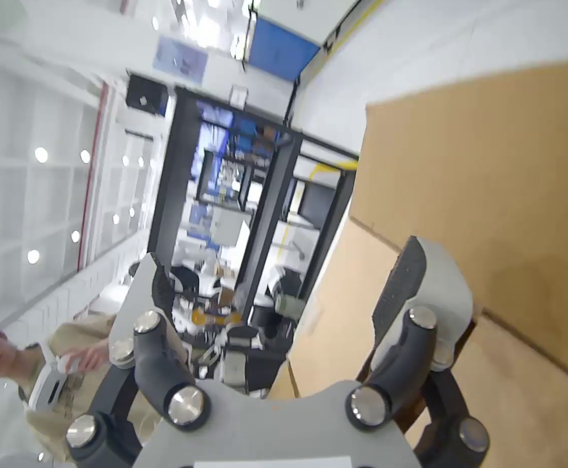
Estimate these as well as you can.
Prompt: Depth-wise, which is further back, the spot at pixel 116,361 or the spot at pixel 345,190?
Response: The spot at pixel 345,190.

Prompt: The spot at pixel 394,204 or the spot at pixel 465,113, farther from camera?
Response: The spot at pixel 394,204.

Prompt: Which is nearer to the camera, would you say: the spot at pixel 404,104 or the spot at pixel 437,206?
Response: The spot at pixel 437,206.

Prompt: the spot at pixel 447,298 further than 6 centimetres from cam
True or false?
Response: True.

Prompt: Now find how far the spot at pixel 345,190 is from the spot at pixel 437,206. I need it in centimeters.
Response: 98.8 centimetres.

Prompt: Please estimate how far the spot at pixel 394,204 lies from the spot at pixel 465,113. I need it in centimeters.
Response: 8.9 centimetres.

